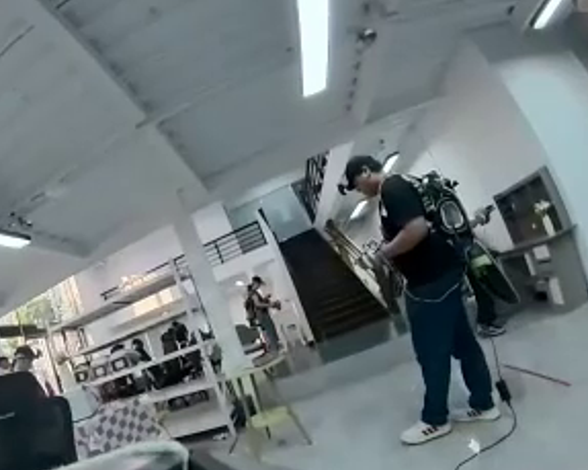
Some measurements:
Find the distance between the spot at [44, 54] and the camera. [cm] 137.8 centimeters
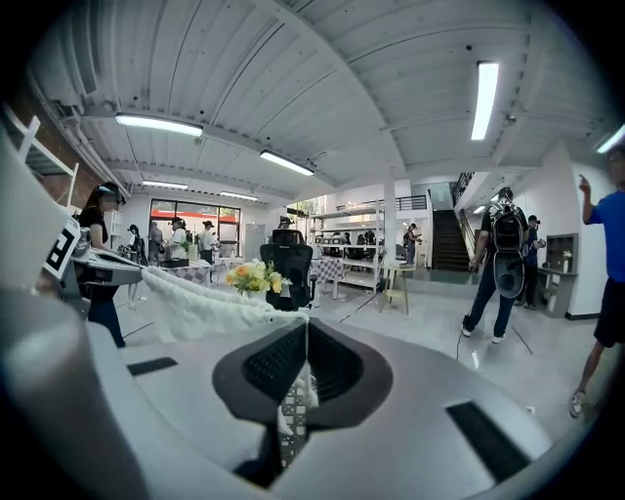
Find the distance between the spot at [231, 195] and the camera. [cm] 419.3 centimeters
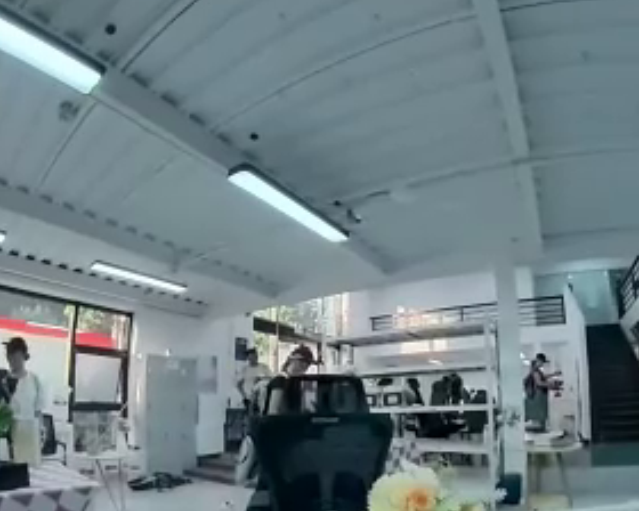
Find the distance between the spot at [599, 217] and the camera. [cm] 280.4 centimeters
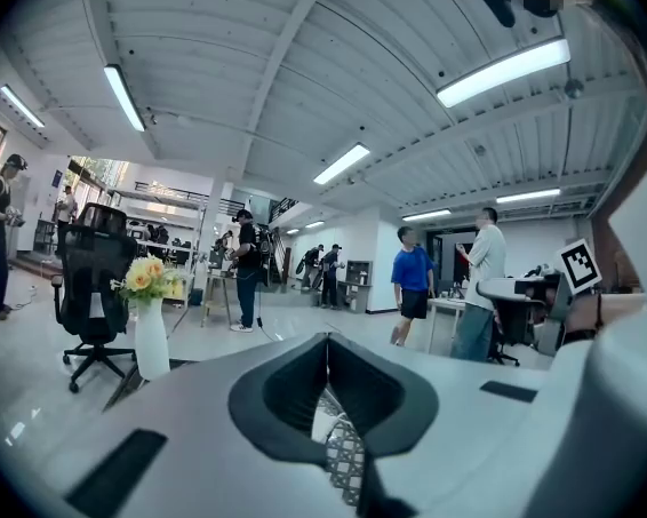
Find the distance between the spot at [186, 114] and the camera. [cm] 161.3 centimeters
